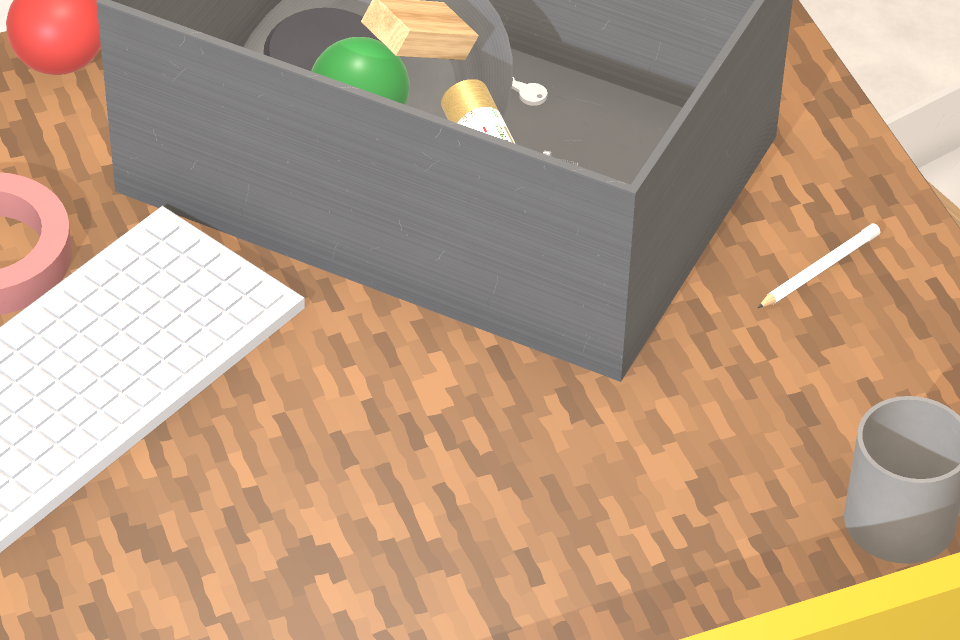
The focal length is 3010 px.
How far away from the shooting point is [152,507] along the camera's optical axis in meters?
1.865

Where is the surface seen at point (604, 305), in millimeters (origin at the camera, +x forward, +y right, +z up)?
(1901, 79, 9)

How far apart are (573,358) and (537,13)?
29.8cm

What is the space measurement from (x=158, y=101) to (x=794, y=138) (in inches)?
17.75

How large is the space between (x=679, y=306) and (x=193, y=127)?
341mm

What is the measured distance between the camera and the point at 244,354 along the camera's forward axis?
194.9 centimetres

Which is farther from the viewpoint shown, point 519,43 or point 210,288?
point 519,43

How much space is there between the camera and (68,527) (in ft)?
6.078

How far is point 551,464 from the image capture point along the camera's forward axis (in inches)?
74.58

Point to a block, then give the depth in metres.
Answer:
(420, 29), 1.974 metres

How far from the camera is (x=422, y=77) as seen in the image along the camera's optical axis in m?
2.066

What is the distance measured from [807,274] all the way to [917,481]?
25.0 cm

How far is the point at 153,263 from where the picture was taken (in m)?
1.989

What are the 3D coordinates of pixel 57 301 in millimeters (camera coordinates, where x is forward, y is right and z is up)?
(1960, -275, 12)

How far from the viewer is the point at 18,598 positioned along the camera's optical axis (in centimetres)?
181.4

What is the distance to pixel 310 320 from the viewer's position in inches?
77.79

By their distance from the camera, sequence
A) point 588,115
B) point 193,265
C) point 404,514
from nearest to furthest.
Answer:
point 404,514, point 193,265, point 588,115
